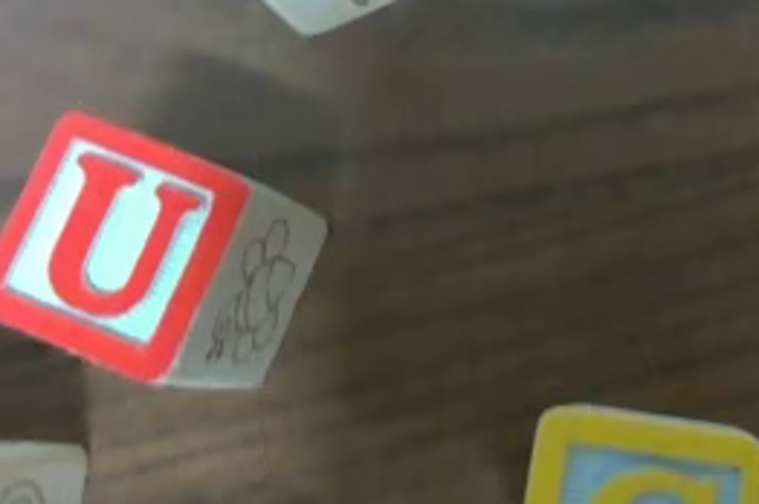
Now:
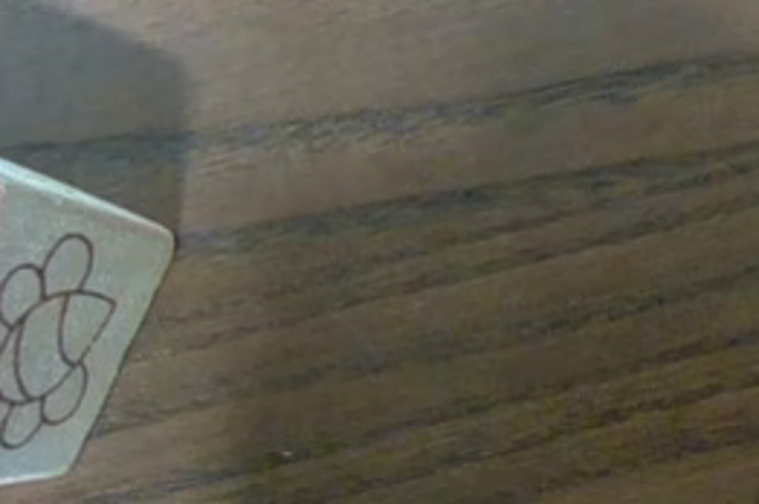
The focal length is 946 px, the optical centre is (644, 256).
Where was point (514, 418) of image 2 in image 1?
[565, 344]
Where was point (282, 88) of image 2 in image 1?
[398, 120]
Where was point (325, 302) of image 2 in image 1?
[433, 268]
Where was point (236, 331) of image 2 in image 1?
[372, 288]
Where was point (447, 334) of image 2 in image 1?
[518, 288]
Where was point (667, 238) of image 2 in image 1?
[669, 220]
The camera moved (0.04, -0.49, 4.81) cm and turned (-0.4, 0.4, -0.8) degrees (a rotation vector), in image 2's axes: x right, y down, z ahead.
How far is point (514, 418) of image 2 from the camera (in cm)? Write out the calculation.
In image 1: (565, 344)
Lens distortion: small
Corrected for the turn = (565, 344) rotated by (0.4, -0.4, 0.8) degrees = (557, 336)
Disparity in y = 336 − 418 = -82 px
Pixels from centre = 336 − 256 = 80 px
Depth = (focal length × move down − pixels from centre × move ahead) / disparity = (946 × (-0.49) − 80 × 4.81) / (-82) = (-463.54 − 384.8) / (-82) = -848.34 / (-82) = 10.3 cm
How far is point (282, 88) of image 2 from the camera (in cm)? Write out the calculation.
In image 1: (398, 120)
Lens distortion: small
Corrected for the turn = (398, 120) rotated by (0.4, -0.4, 0.8) degrees = (393, 110)
Disparity in x = 393 − 282 = 111 px
Pixels from centre = 393 − 644 = -251 px
Depth = (focal length × move right − pixels from centre × move ahead) / disparity = (946 × 0.04 − (-251) × 4.81) / 111 = (37.84 − (-1207.31)) / 111 = 1245.15 / 111 = 11.2 cm
